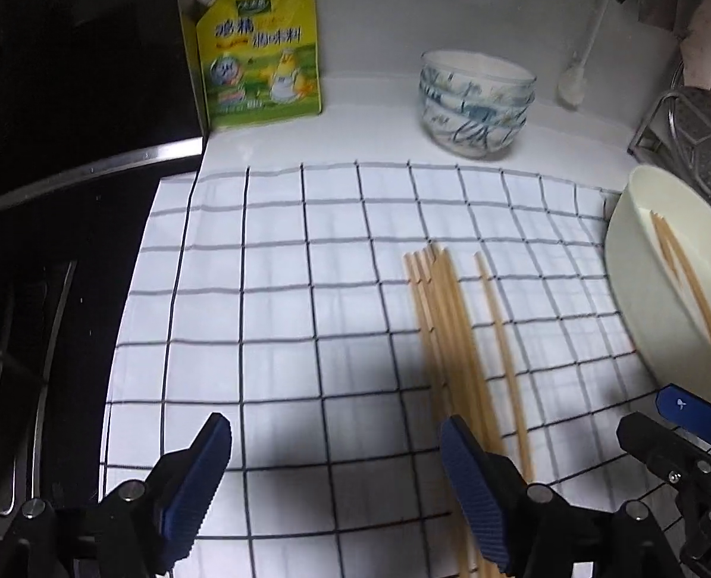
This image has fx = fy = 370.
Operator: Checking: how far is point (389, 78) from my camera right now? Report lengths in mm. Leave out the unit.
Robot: 384
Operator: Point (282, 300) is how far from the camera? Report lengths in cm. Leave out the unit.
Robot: 23.7
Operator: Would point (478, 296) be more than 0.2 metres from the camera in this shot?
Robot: yes
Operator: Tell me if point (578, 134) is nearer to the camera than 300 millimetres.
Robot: no
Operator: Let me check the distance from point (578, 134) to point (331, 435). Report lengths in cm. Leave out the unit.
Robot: 56.2
